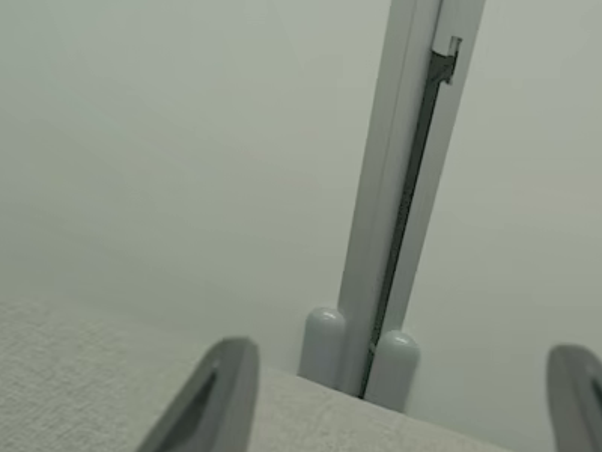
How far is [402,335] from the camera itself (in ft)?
2.180

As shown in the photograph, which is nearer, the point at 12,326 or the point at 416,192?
the point at 12,326

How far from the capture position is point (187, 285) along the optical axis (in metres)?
0.741

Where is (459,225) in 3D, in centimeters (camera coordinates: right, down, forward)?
(12.9, -0.2, 60.5)

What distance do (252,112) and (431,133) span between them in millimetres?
153

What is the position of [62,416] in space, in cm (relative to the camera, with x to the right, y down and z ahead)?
(-10.5, 8.4, 33.7)

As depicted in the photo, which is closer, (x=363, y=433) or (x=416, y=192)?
(x=363, y=433)

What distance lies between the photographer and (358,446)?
0.356m

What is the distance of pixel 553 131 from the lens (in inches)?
21.56

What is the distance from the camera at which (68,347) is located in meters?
0.393

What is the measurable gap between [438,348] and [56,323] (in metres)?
0.352

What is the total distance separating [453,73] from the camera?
0.564m

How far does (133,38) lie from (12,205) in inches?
9.35

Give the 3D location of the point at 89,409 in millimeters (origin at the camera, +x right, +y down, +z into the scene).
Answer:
(-96, 83, 343)

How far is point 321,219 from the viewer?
65.4 cm

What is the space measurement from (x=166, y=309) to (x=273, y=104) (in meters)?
0.248

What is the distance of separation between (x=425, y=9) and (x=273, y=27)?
12.3cm

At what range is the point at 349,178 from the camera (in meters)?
0.630

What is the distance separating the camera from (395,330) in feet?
2.186

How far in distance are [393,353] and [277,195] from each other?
0.574 ft
